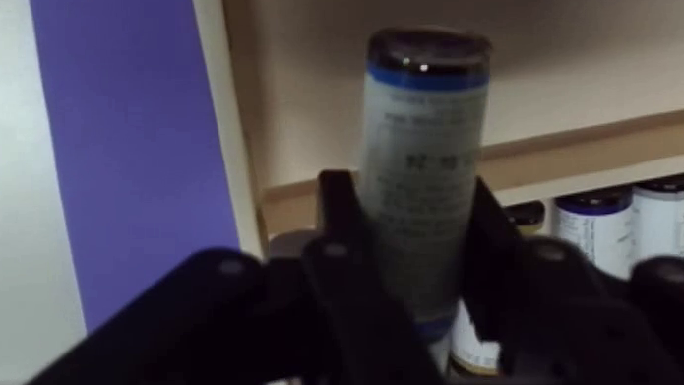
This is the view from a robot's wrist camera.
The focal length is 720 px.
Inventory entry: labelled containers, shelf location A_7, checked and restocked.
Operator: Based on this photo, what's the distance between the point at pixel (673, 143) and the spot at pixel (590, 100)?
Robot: 2.9 cm
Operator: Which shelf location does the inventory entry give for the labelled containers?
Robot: Shelf location A_7.
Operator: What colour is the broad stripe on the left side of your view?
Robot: The stripe is purple.
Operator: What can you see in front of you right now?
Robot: A blurry white-labelled container with a dark end and blue bands is between my black gripper fingers, with similar containers on a pale shelf behind it and a purple panel to the left.
